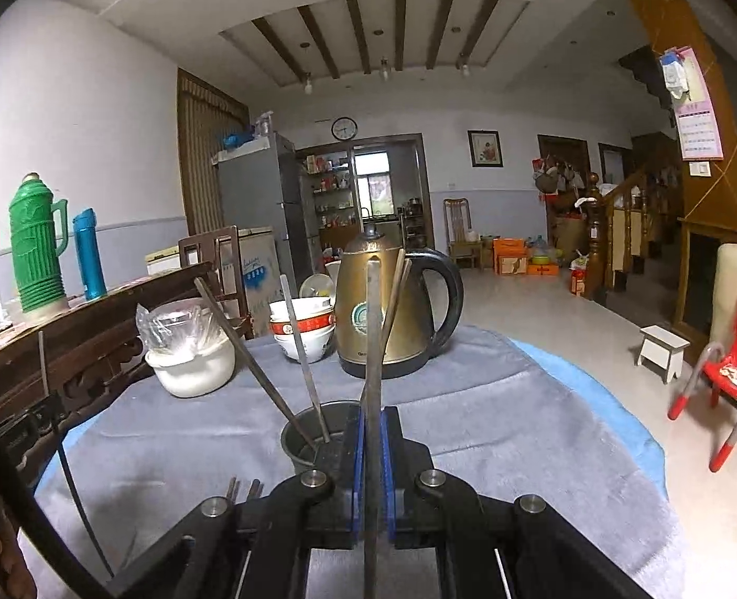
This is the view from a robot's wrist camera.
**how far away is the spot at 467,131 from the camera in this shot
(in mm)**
roughly 4134 mm

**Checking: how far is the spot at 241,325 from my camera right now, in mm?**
roughly 1491 mm

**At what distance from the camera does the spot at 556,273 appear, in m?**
roughly 3.748 m

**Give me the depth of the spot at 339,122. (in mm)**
roughly 4206 mm

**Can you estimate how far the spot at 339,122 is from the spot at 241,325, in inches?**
roughly 151.7 in

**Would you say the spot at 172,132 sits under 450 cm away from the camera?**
yes

